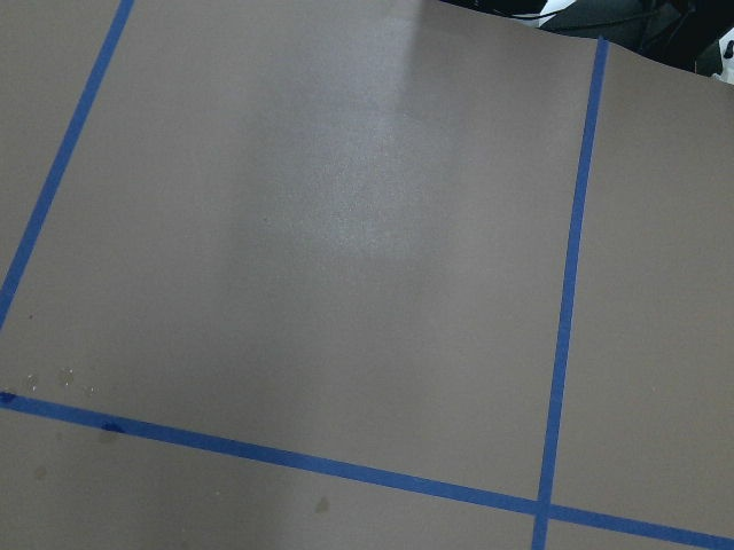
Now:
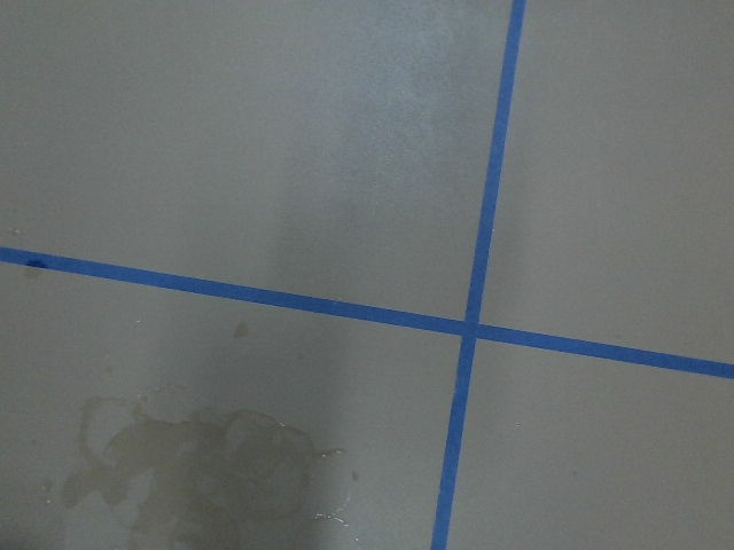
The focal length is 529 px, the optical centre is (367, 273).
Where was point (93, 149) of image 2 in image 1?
[178, 309]
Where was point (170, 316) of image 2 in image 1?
[249, 489]
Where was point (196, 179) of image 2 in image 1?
[281, 345]
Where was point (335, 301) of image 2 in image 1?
[415, 477]
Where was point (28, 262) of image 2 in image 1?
[103, 426]
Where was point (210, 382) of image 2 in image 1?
out of view
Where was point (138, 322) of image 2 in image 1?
[216, 494]
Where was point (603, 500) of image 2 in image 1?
out of view
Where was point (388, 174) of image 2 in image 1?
[465, 350]
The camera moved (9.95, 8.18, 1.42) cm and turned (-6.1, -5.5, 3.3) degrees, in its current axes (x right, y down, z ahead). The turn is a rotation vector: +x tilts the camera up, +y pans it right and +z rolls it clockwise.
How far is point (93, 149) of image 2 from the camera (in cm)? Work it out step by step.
Match in image 1: (178, 309)
Lens distortion: small
With the camera's turn undone = (178, 309) rotated by (6.1, 5.5, -3.3) degrees = (235, 261)
Disparity in x = 235 - 93 = 142 px
Pixels from centre = 235 - 367 = -132 px
Depth = (focal length * move right - pixels from centre * move ahead) / disparity = (529 * 9.95 - (-132) * 1.42) / 142 = (5263.55 - (-187.44)) / 142 = 5450.99 / 142 = 38.4 cm
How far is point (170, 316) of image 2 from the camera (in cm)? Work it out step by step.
Match in image 1: (249, 489)
Lens distortion: small
With the camera's turn undone = (249, 489) rotated by (6.1, 5.5, -3.3) degrees = (315, 428)
Disparity in x = 315 - 170 = 145 px
Pixels from centre = 315 - 367 = -52 px
Depth = (focal length * move right - pixels from centre * move ahead) / disparity = (529 * 9.95 - (-52) * 1.42) / 145 = (5263.55 - (-73.84)) / 145 = 5337.39 / 145 = 36.8 cm
